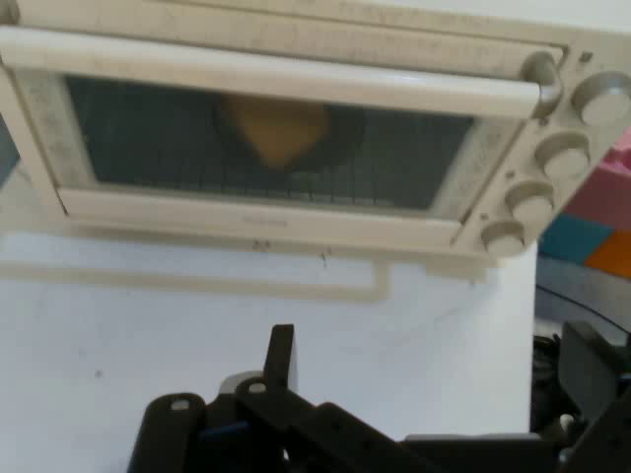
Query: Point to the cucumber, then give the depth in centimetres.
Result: I can't tell, because I don't see any cucumber.
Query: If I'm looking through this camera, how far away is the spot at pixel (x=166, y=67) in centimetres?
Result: Looks like 36 centimetres.
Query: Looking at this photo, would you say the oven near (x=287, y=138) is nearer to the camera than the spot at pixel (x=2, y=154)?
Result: Yep
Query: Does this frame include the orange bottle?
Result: Nope
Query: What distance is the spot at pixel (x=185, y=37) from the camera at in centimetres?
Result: Around 40 centimetres.
